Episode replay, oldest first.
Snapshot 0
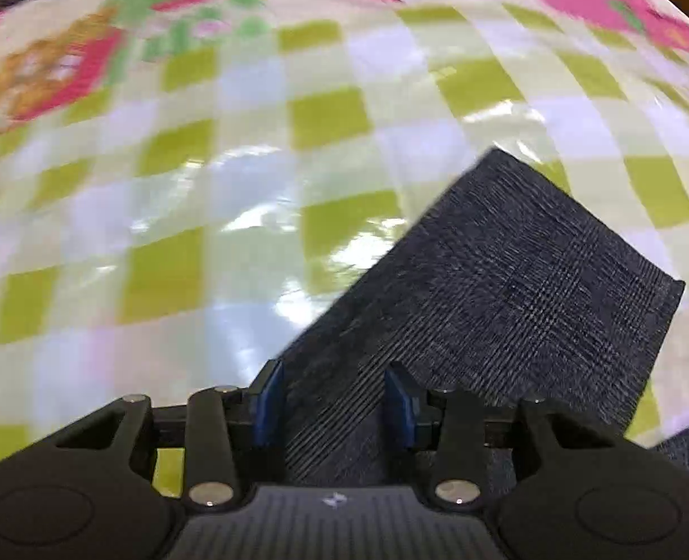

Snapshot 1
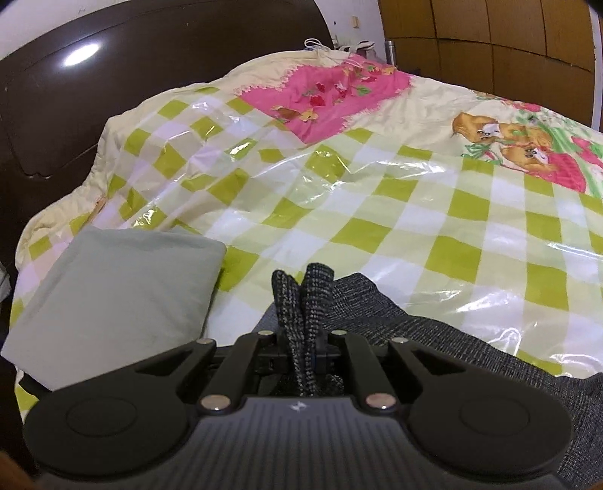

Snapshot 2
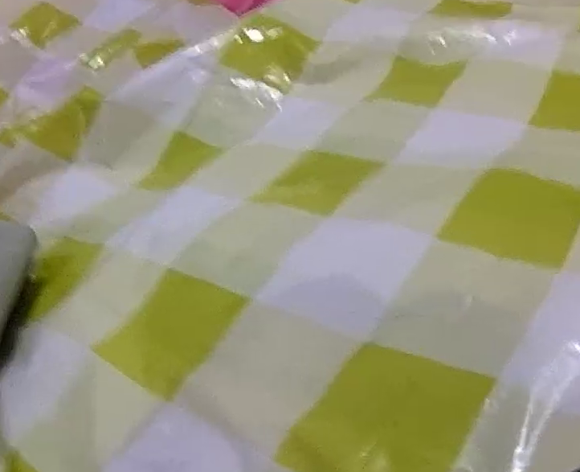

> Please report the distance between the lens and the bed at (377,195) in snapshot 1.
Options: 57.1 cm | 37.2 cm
37.2 cm
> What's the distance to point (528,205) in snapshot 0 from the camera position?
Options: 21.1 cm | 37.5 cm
21.1 cm
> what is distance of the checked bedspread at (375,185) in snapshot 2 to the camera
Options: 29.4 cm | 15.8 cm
29.4 cm
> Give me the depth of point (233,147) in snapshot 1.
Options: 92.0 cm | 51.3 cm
51.3 cm
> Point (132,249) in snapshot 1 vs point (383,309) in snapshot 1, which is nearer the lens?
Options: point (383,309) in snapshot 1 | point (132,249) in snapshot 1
point (383,309) in snapshot 1
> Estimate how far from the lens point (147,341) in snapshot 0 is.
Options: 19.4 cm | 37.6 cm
19.4 cm
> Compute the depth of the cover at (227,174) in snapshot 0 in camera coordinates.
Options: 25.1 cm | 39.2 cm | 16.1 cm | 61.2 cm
25.1 cm
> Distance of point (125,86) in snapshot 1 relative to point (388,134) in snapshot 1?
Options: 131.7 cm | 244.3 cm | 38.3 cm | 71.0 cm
71.0 cm
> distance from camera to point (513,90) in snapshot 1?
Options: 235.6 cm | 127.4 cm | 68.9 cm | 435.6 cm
127.4 cm
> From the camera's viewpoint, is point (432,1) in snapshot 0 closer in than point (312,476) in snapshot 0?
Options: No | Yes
No
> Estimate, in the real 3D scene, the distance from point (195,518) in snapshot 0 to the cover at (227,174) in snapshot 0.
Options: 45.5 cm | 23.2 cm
23.2 cm
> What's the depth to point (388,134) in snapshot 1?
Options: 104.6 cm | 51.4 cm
51.4 cm
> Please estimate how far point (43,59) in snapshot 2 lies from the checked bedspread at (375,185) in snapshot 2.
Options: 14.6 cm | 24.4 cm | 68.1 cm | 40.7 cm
40.7 cm
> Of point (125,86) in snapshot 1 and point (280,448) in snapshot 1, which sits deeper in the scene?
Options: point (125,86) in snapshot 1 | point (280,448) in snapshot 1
point (125,86) in snapshot 1
